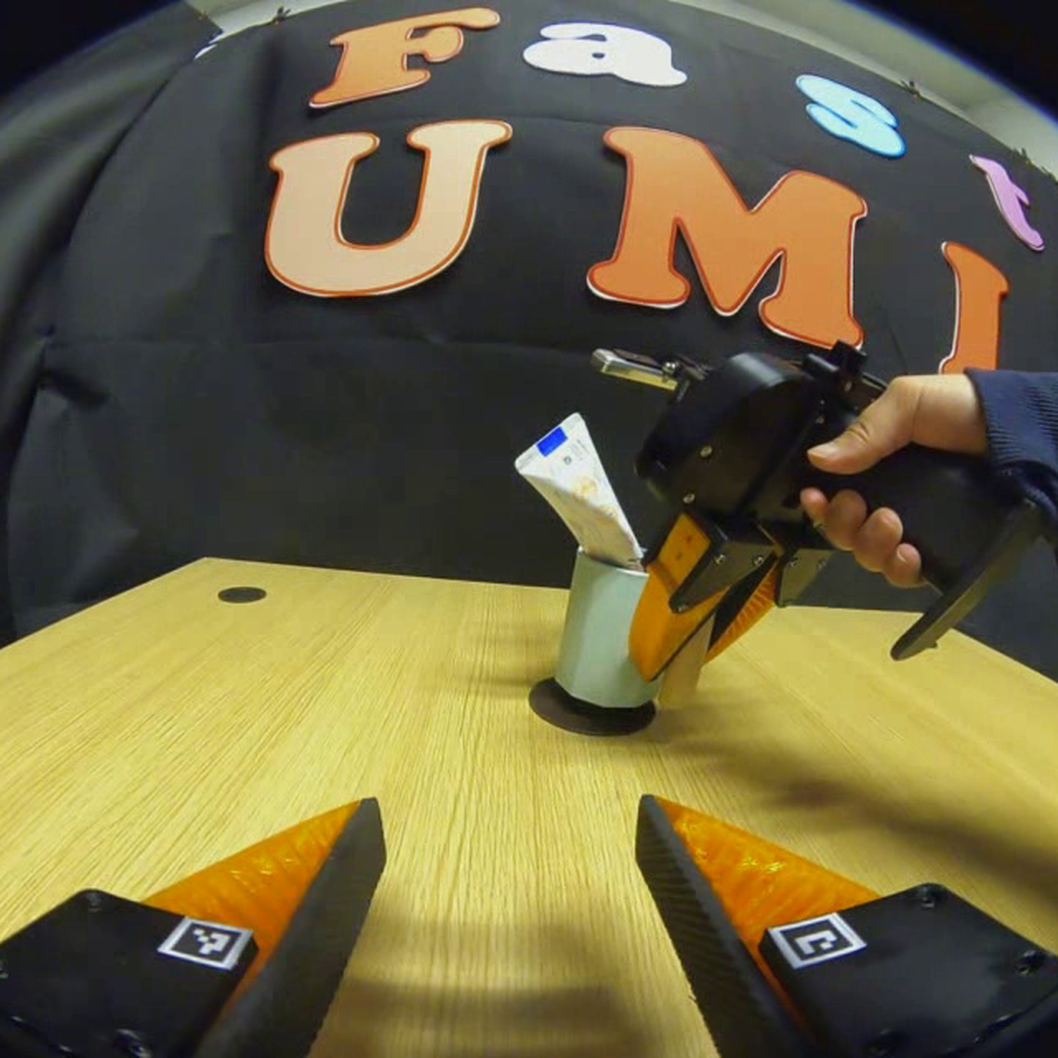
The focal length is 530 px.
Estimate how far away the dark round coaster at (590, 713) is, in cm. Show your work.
True span ~ 9.3 cm
Opposite edges: (529, 698), (647, 727)
Apparent span = sqrt((647 - 529)**2 + (727 - 698)**2) = 122 px
Depth = focal length * true span / apparent span = 530 * 9.3 / 122 = 40.4 cm
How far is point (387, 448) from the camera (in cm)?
63.4
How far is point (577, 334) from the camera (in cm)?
56.7
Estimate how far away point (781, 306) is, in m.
0.530
